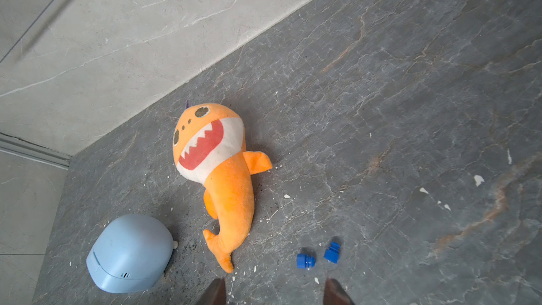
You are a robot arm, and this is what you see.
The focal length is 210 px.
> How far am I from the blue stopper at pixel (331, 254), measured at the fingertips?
160 millimetres
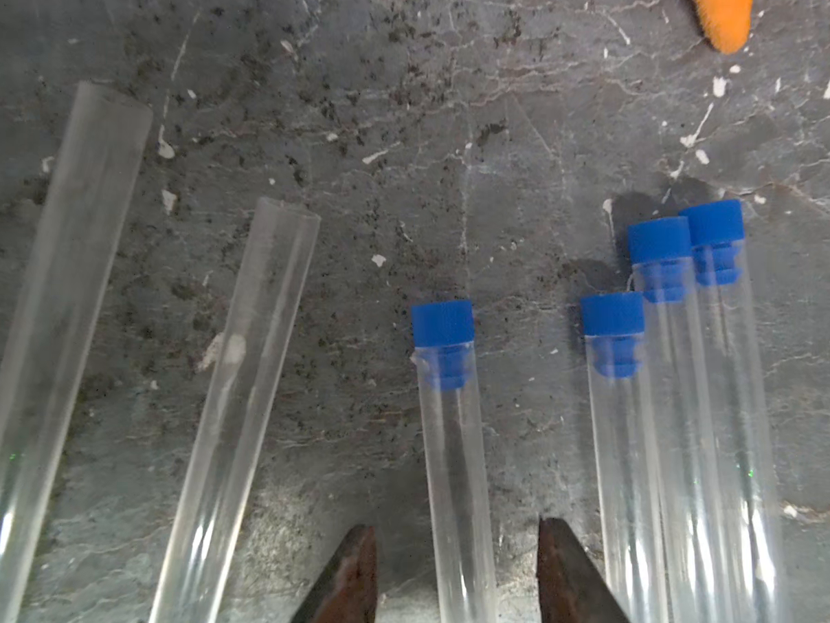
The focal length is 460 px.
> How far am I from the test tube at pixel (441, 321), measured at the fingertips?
48 millimetres
